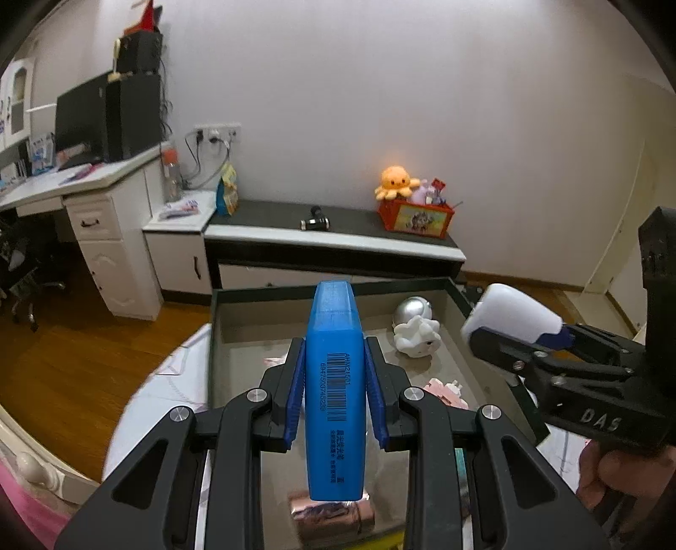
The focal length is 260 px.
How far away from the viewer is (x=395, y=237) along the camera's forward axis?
1140mm

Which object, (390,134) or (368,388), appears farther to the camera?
(390,134)

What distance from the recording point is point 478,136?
1080 millimetres

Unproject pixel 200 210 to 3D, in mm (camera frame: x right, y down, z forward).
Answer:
(-578, -299, 1018)

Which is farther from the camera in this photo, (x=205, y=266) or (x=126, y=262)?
(x=205, y=266)

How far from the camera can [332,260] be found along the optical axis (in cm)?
109.9

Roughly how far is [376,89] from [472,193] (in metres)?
0.800

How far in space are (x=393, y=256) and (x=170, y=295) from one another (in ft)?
3.579

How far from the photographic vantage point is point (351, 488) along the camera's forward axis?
82 millimetres

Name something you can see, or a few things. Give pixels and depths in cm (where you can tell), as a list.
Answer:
- pink cylinder (333, 516)
- dark-rimmed box (295, 291): 26.1 cm
- silver-and-white toy (414, 328): 25.5 cm
- barcode (335, 393): 9.7 cm

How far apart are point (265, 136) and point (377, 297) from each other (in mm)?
1085

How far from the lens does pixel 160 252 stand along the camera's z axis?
96.5 centimetres

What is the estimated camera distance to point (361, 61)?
0.852 meters

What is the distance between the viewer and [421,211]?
1.126 meters

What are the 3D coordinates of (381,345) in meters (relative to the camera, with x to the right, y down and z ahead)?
(0.055, 0.075, 0.283)

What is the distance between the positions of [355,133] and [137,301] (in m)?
1.275

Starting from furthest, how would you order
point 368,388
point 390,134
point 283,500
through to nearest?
point 390,134
point 283,500
point 368,388

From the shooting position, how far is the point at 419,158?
3.834ft
